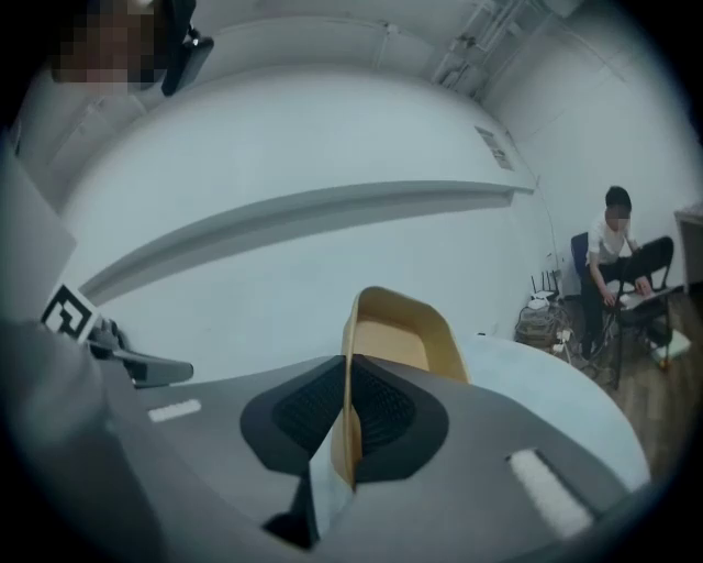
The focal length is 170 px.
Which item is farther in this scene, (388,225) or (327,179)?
(388,225)

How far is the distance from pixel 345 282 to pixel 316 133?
85.4 cm

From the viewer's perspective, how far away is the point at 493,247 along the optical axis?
3.609ft

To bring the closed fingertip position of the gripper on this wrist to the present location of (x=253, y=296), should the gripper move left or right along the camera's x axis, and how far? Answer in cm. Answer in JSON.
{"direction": "left", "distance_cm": 48.1}

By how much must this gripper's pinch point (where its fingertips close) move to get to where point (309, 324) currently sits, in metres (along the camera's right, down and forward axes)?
(-0.202, 0.173, 0.669)

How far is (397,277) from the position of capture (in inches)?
35.28

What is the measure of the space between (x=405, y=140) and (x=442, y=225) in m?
0.618

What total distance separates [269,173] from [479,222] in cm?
147.9

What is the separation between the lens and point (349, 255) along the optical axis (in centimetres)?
86.2

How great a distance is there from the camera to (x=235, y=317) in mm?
713

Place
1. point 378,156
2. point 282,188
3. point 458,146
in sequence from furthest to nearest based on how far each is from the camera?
point 458,146, point 378,156, point 282,188

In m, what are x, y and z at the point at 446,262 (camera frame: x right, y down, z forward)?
(0.603, -0.103, 0.978)

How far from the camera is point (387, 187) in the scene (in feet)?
2.766

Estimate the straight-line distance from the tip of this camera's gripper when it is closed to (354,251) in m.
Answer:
0.788

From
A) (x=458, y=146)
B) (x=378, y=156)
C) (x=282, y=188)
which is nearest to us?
(x=282, y=188)

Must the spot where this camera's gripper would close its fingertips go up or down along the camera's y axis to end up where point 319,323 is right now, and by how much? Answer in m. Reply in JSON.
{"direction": "down", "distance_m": 0.169}

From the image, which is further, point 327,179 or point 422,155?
point 422,155

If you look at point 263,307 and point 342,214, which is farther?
point 342,214

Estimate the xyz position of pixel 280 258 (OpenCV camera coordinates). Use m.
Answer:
(-0.360, -0.098, 0.793)

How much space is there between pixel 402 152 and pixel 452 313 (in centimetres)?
104.2

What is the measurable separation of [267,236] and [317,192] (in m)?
0.341

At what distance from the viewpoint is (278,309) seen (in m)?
0.760

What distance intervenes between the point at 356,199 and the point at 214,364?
1.184 meters

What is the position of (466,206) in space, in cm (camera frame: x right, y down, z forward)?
(89.5, -56.7, 109.5)

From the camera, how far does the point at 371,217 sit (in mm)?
918

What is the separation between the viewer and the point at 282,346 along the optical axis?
73.7 cm

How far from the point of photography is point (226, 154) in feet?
2.090
